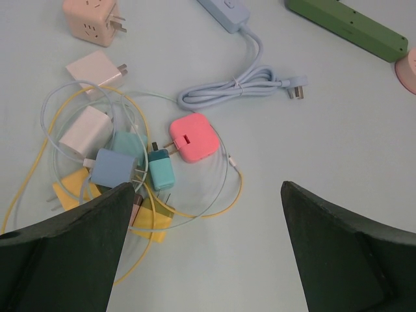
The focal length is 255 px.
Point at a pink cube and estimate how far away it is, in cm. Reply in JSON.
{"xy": [91, 21], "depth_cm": 34.3}
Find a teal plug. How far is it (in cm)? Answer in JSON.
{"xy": [161, 170], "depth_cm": 30.1}
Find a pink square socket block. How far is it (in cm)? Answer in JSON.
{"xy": [193, 138], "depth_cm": 35.0}
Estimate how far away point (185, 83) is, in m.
0.40
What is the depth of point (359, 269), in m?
0.07
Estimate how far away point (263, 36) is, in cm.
46.2
